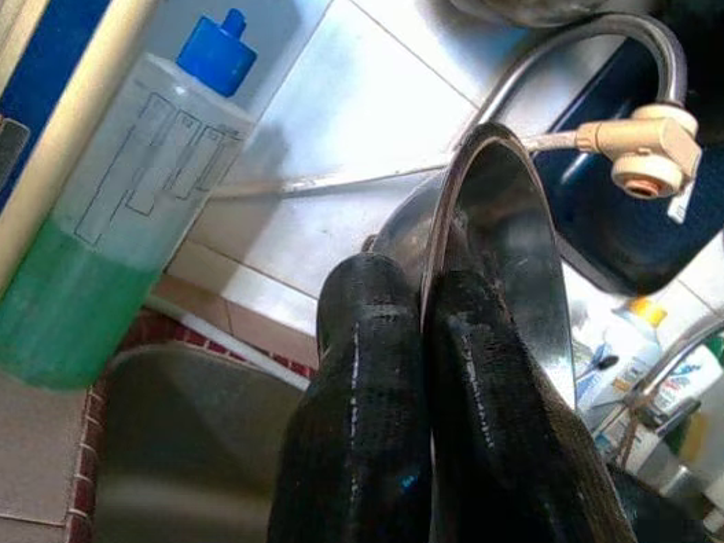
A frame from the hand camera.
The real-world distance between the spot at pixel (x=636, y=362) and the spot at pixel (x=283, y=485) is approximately 66.2 centimeters.
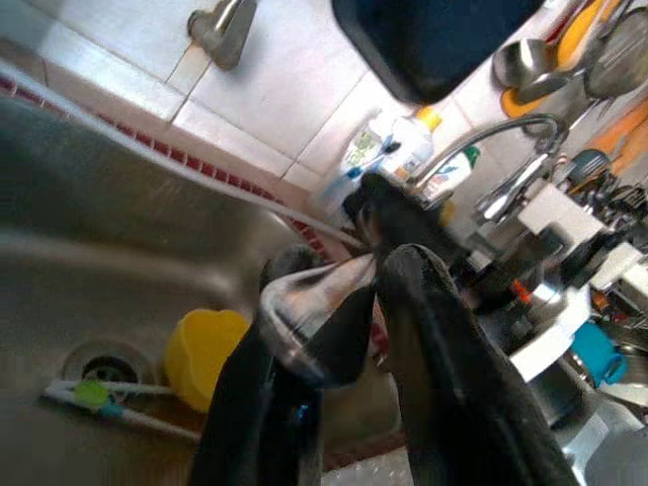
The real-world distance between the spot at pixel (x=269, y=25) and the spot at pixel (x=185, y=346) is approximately 35.3 centimeters.
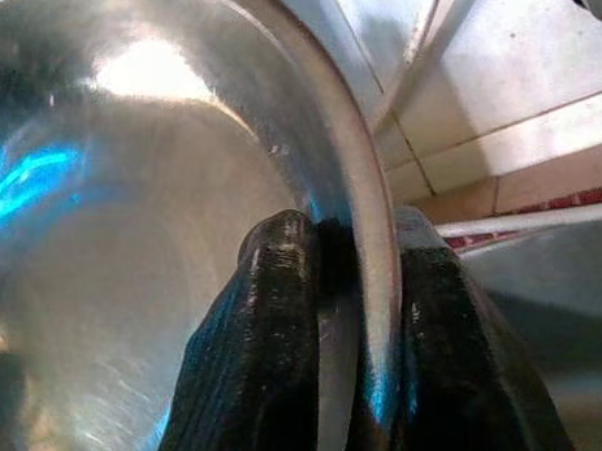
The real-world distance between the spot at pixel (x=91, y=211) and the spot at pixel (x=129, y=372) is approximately 4.8 centimeters.
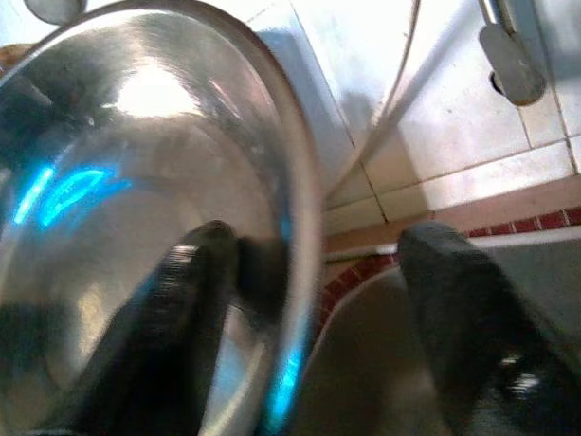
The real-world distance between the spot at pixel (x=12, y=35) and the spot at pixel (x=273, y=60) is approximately 65.8 centimeters.
